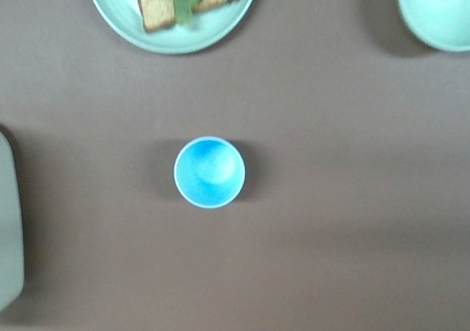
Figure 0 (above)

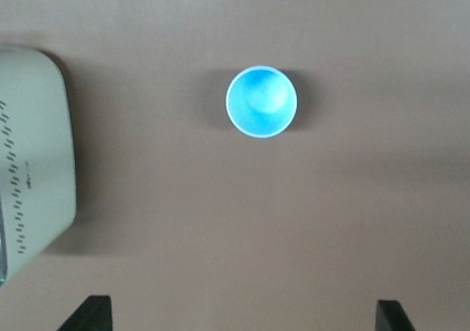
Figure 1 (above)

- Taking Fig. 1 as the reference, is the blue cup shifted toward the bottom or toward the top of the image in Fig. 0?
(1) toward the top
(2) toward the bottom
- 2
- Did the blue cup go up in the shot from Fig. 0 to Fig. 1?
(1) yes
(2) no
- 1
